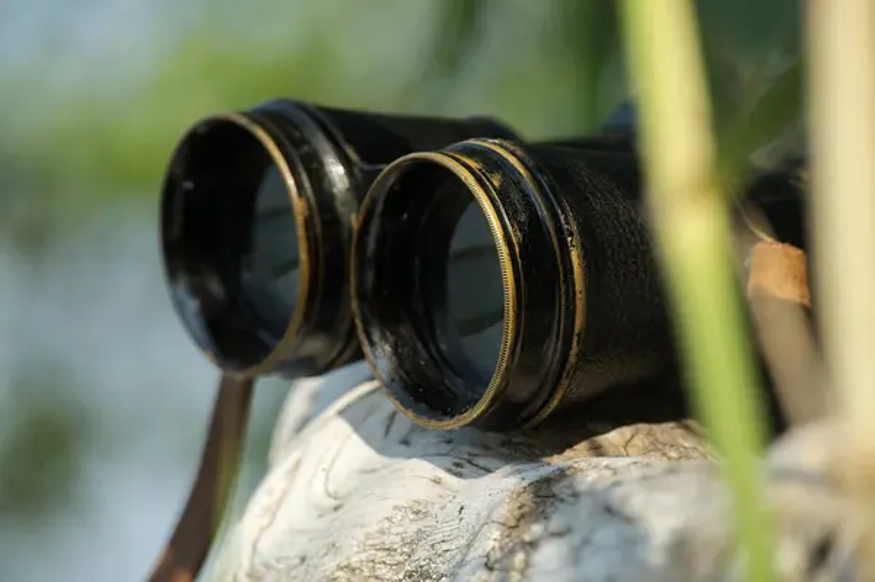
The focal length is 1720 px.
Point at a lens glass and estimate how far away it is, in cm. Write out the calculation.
Location: (468, 295)
Edges: (460, 184), (473, 390)
Span in the image = sqrt((473 - 460)^2 + (390 - 184)^2) = 206 px
Actual span ≈ 4.4 cm
Depth = focal length * actual span / span in the image = 1720 * 4.4 / 206 = 36.7 cm
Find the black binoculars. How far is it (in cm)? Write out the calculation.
Location: (425, 257)
Edges: (162, 222), (796, 239)
Span in the image = sqrt((796 - 162)^2 + (239 - 222)^2) = 634 px
Actual span ≈ 13.7 cm
Depth = focal length * actual span / span in the image = 1720 * 13.7 / 634 = 37.2 cm
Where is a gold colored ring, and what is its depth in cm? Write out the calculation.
Location: (508, 289)
Edges: (446, 152), (461, 423)
Span in the image = sqrt((461 - 446)^2 + (423 - 152)^2) = 271 px
Actual span ≈ 5.4 cm
Depth = focal length * actual span / span in the image = 1720 * 5.4 / 271 = 34.3 cm
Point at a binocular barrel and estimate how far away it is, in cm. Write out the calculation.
Location: (514, 280)
Edges: (356, 307), (798, 232)
Span in the image = sqrt((798 - 356)^2 + (307 - 232)^2) = 448 px
Actual span ≈ 9.3 cm
Depth = focal length * actual span / span in the image = 1720 * 9.3 / 448 = 35.7 cm
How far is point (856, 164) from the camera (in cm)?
21.0
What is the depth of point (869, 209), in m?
0.211
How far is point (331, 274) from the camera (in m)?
0.384
